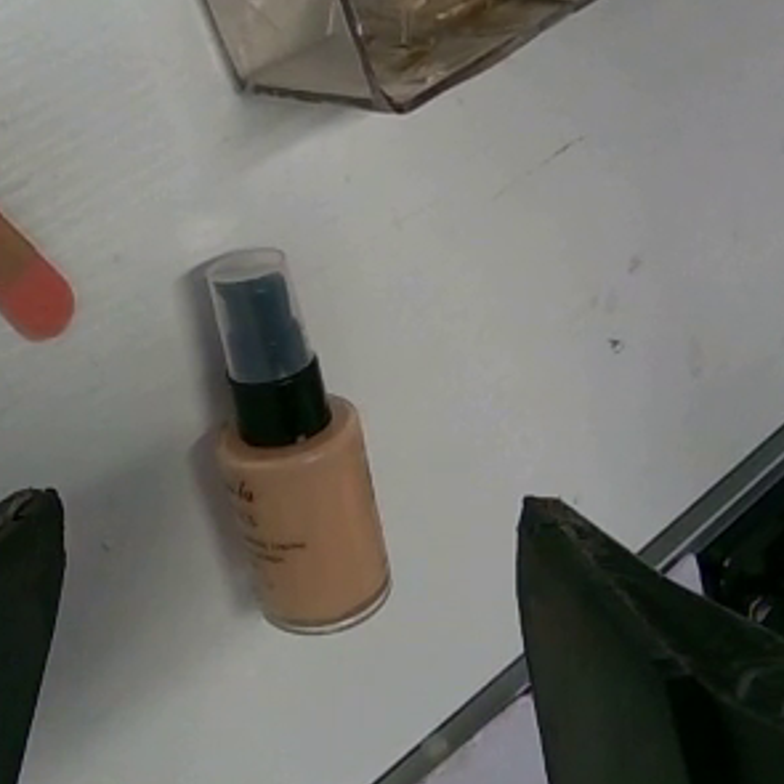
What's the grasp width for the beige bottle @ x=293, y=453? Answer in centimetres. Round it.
4 cm
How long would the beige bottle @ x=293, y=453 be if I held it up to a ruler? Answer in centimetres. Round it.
10 cm
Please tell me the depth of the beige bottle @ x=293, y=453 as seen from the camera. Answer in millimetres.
247 mm
